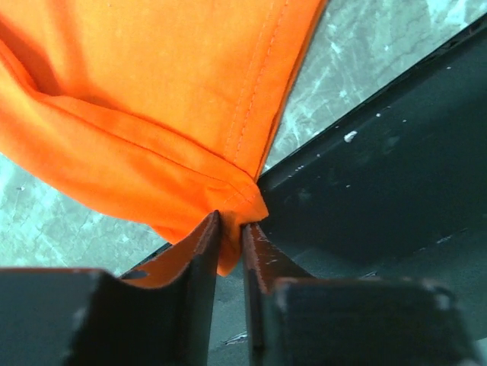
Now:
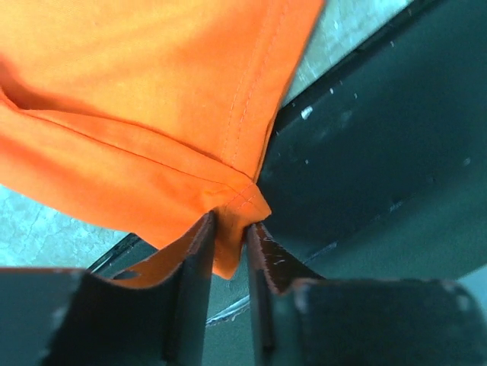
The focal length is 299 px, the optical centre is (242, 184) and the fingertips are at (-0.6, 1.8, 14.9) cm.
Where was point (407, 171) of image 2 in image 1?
[459, 203]
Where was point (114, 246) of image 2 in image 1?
[152, 254]
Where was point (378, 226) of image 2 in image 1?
[423, 258]
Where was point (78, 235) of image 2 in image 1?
[120, 240]
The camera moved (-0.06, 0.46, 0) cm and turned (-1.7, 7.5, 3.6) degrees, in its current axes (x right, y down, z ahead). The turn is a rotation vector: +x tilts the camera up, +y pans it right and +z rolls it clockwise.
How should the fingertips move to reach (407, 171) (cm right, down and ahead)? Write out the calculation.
Same point in image 1: (459, 203)
Lens distortion: small
Without the rotation = (459, 203) rotated by (1.7, -7.5, -3.6) degrees = (404, 182)
Shift in y = 182 - 171 = 11 px
Pixels from centre = 182 - 184 = -2 px
Depth = (focal length × move down - pixels from centre × move ahead) / shift = (299 × 0.46 - (-2) × 0) / 11 = (137.54 - 0) / 11 = 137.54 / 11 = 12.5 cm
Right of the camera = (x - centre x) × depth / focal length = (407 - 242) × 12.5 / 299 = 6.9 cm
Down from the camera = (y - centre y) × depth / focal length = (171 - 184) × 12.5 / 299 = -0.5 cm
From the fingertips = (right, down, depth) - fingertips = (6.9, -0.5, 12.5) - (-0.6, 1.8, 14.9) = (7.5, -2.3, -2.4) cm
Would closing now pinch that exact spot? no
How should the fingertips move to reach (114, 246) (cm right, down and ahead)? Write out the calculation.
Same point in image 1: (152, 254)
Lens distortion: small
Without the rotation = (152, 254) rotated by (1.7, -7.5, -3.6) degrees = (113, 255)
Shift in y = 255 - 246 = 9 px, too small to triangulate
Depth ≈ 16.9 cm
Right of the camera = (x - centre x) × depth / focal length = (114 - 242) × 16.9 / 299 = -7.2 cm
Down from the camera = (y - centre y) × depth / focal length = (246 - 184) × 16.9 / 299 = 3.5 cm
From the fingertips = (right, down, depth) - fingertips = (-7.2, 3.5, 16.9) - (-0.6, 1.8, 14.9) = (-6.6, 1.7, 2.0) cm
Would closing now pinch that exact spot? no
